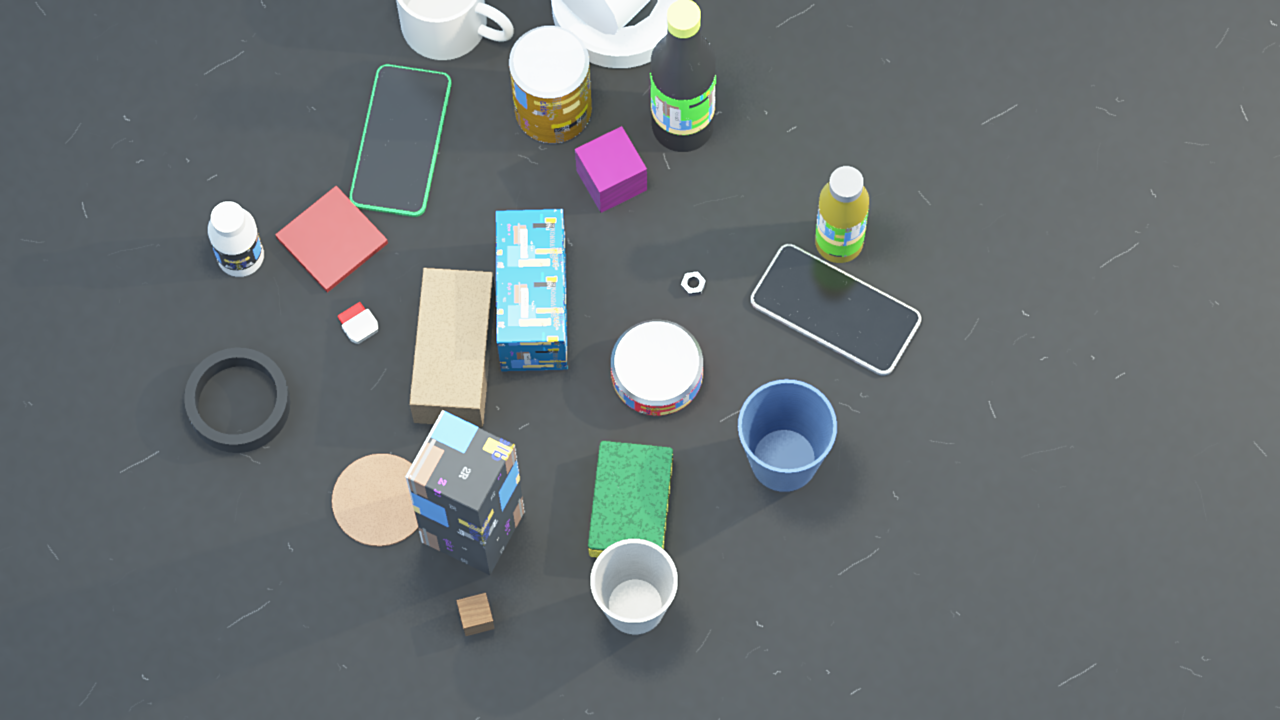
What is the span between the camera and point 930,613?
2.877 meters

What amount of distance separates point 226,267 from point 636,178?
1.291 ft

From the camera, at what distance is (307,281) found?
2.998 metres

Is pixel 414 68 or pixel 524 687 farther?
pixel 414 68

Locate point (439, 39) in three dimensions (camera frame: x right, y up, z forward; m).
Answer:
(-0.191, 0.306, 3.036)

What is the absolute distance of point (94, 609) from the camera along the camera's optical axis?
9.471ft

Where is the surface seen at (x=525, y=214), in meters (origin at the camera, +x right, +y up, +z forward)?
(-0.106, 0.134, 2.936)

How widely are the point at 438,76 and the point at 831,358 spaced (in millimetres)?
471

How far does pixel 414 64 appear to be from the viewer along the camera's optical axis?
121.11 inches

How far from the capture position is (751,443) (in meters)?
2.906

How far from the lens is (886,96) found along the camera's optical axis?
3059 mm

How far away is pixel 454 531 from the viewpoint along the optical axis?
281.4 cm

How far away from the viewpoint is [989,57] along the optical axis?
3072mm

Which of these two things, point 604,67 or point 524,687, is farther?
point 604,67

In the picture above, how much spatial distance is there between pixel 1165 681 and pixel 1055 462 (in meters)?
0.226

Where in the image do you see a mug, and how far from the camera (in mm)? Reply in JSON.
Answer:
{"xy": [449, 26], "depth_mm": 3013}

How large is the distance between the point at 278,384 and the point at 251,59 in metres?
0.348
